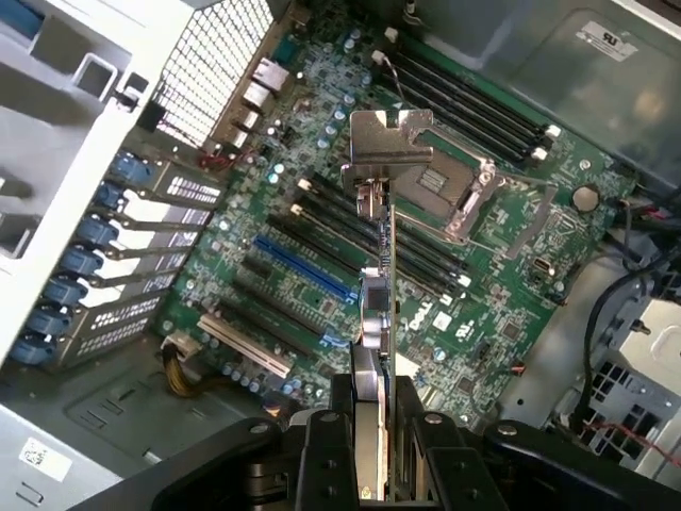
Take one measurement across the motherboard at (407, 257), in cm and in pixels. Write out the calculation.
Physical size ≈ 28.8 cm
Opposite edges: (233, 158), (540, 333)
Size in pixels = √((540 - 233)² + (333 - 158)²) = 353 px
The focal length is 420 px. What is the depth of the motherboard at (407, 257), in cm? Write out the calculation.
Depth = focal length · physical size / size in pixels = 420 · 28.8 / 353 = 34.3 cm
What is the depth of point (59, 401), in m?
0.239
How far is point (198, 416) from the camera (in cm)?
30.0
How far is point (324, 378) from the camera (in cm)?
35.4
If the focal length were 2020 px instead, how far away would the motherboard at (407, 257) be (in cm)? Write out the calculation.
Depth = focal length · physical size / size in pixels = 2020 · 28.8 / 353 = 164.8 cm
